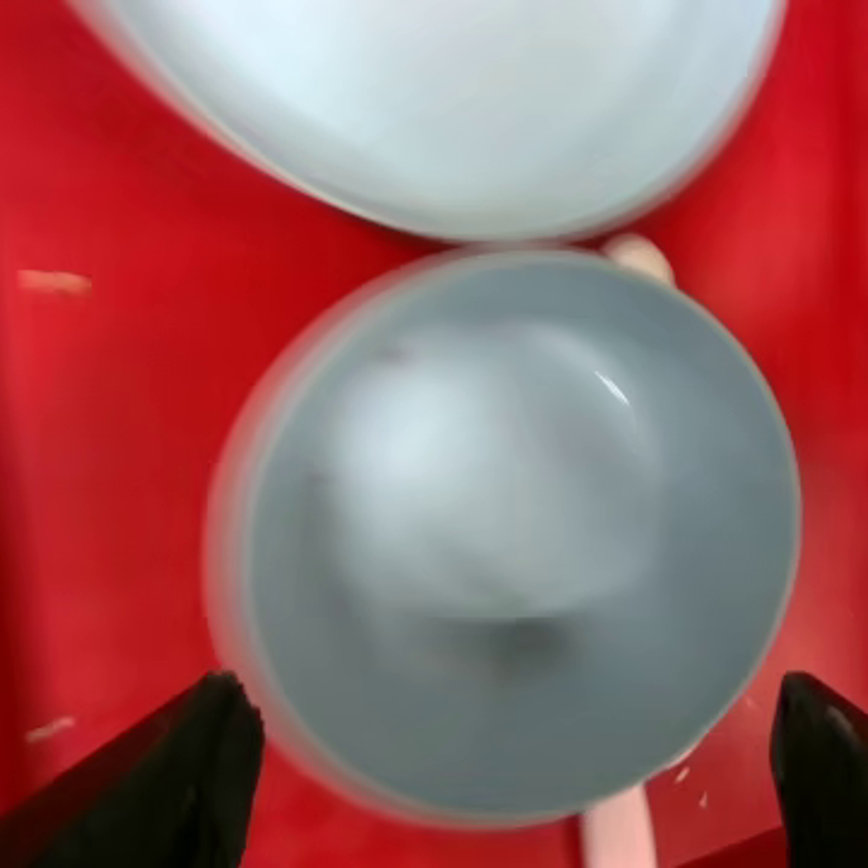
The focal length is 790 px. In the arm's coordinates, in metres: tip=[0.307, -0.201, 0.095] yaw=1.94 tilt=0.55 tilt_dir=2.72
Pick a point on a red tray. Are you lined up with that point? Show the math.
Red tray: pixel (51, 386)
Going straight down, the gripper lands at: (351, 552)
Gap right in the picture: about -0.060 m
Gap up in the picture: about 0.038 m
Picture right, in the arm's axes = (cos(yaw), sin(yaw)) = (cos(1.94), sin(1.94)) = (-0.361, 0.933)
Picture up, in the arm's axes = (-sin(yaw), cos(yaw)) = (-0.933, -0.361)
Move = gap right * picture right + gap up * picture up = -0.060 * (-0.361, 0.933) + 0.038 * (-0.933, -0.361) = (-0.014, -0.070) m
Goal = tip + move = (0.307, -0.201) + (-0.014, -0.070) = (0.293, -0.271) m
Distance to move = sqrt((-0.014)^2 + (-0.070)^2) = 0.071 m
Lined up (within 0.02 m)? 0.071 >= 0.02, so no
